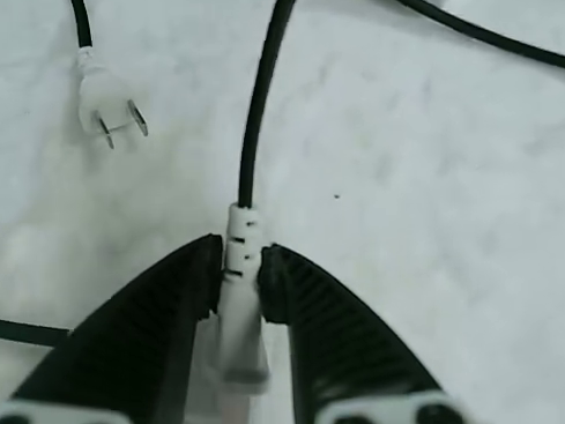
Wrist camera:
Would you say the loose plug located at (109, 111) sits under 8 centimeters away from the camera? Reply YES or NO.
NO

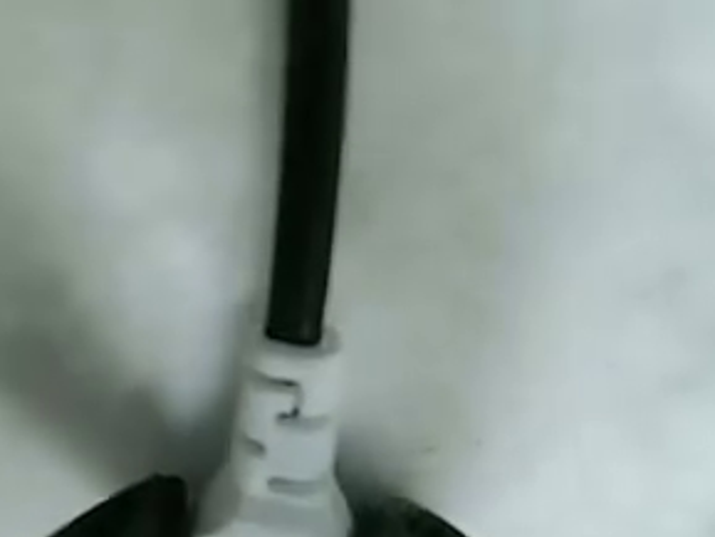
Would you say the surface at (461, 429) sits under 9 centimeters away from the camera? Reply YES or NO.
NO

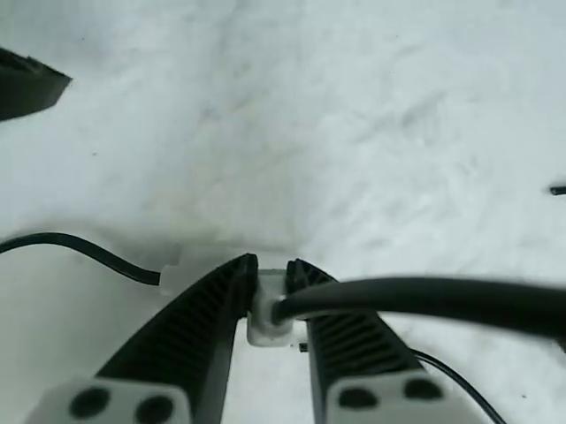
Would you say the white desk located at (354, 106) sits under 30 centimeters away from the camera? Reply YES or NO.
YES

